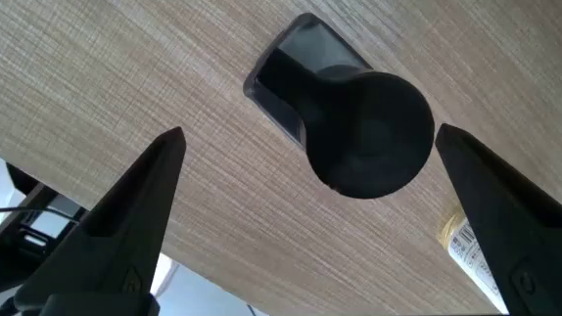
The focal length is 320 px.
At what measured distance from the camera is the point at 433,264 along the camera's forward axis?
0.793 feet

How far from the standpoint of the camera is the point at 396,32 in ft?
0.645

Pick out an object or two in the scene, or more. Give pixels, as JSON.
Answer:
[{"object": "round black cap", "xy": [369, 134]}]

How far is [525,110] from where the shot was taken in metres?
0.215

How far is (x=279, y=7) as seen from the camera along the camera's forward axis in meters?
0.188

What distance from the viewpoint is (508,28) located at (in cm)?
20.1

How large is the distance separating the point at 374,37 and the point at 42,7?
19.5 centimetres

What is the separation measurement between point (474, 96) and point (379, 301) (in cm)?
16.6

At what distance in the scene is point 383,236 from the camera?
232mm

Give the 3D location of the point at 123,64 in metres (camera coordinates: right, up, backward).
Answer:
(-0.095, 0.057, -0.191)

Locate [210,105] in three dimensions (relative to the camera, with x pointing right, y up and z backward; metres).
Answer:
(-0.045, 0.033, -0.200)

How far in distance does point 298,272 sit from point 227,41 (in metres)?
0.167

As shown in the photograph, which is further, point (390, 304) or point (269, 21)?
point (390, 304)

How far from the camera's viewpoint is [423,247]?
0.777 feet

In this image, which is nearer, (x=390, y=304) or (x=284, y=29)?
(x=284, y=29)

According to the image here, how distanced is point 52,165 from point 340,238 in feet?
0.651

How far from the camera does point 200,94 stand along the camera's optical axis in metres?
0.198
